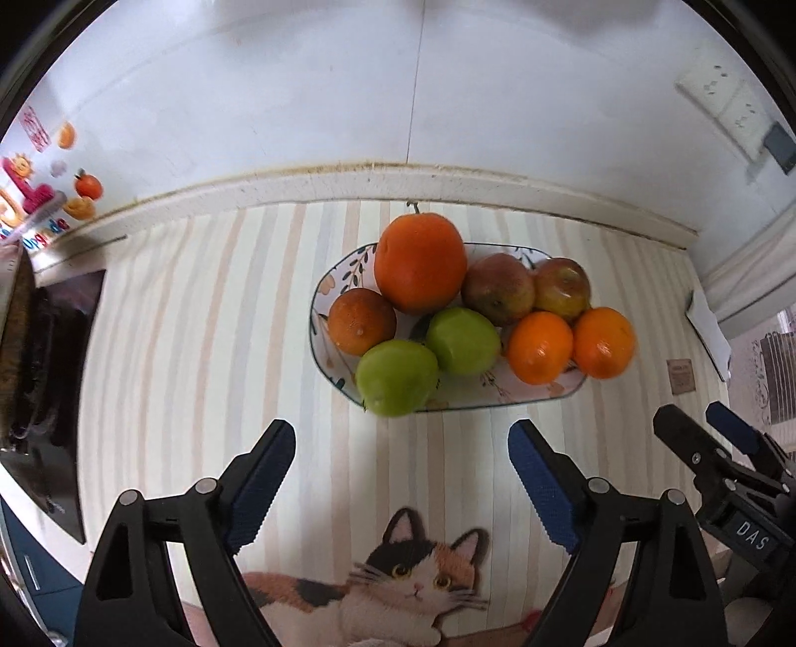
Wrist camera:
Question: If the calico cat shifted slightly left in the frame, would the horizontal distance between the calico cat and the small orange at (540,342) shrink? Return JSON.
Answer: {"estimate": "no"}

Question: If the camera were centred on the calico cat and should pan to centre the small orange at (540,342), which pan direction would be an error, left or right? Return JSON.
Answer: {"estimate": "left"}

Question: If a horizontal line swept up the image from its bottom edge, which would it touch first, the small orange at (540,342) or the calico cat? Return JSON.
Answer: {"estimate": "the calico cat"}

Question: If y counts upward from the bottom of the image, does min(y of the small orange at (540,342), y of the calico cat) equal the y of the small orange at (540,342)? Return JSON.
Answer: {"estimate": "no"}

